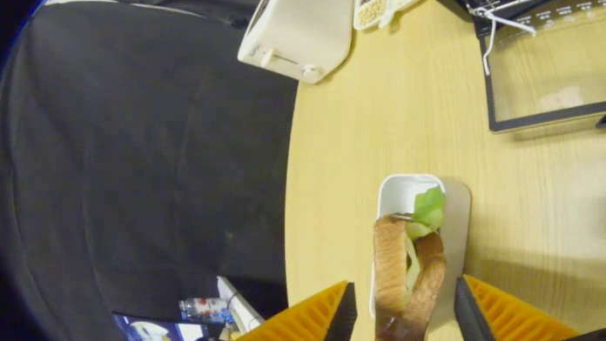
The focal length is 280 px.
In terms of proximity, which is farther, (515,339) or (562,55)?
(562,55)

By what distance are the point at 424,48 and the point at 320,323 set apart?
13.38 inches

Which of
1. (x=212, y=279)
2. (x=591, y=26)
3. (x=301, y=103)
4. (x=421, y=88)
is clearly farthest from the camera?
(x=212, y=279)

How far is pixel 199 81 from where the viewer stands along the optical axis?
86.8cm

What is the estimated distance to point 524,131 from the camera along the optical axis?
0.176 meters

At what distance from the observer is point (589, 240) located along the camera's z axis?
0.111 m

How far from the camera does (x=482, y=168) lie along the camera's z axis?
20.6 centimetres

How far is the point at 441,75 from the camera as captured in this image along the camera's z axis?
26.3 centimetres

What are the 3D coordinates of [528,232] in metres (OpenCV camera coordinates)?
(0.167, 0.057, 0.158)

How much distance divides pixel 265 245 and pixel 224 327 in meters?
0.441

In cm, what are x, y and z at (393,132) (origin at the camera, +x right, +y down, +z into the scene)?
(10.3, -5.1, 31.1)

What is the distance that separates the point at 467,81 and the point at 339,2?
0.306 meters

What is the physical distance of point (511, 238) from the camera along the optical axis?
169 millimetres

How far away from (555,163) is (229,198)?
101.8 cm

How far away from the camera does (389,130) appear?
0.317 m

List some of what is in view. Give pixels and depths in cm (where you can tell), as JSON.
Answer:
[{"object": "white tray", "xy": [397, 191], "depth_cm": 25.1}, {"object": "cream toaster", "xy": [299, 25], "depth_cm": 35.3}, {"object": "brown sandwich", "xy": [403, 291]}]

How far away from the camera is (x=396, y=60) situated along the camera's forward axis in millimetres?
330

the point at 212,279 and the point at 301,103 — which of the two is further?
the point at 212,279
